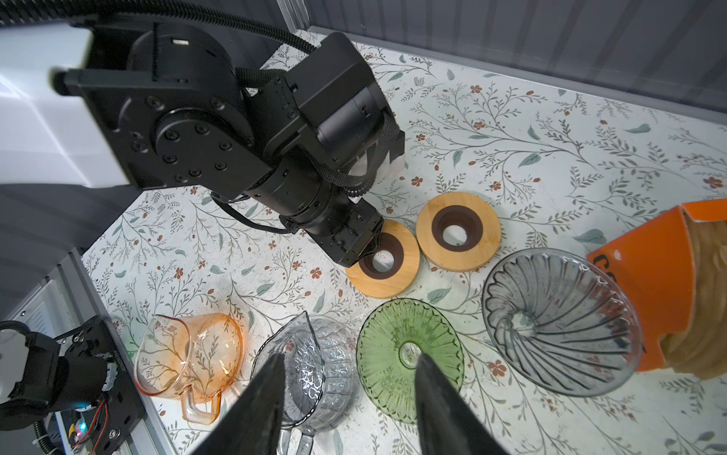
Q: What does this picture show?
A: A black and white robot arm reaches over a table with a floral-patterned surface, which holds several ribbed, cone-shaped drippers, two round wooden rings and an orange box-like object.
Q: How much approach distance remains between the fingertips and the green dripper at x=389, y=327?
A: 133 mm along the approach axis.
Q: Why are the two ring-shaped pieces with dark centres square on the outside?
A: They aren't square; they're round.
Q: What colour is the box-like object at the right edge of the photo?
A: Orange
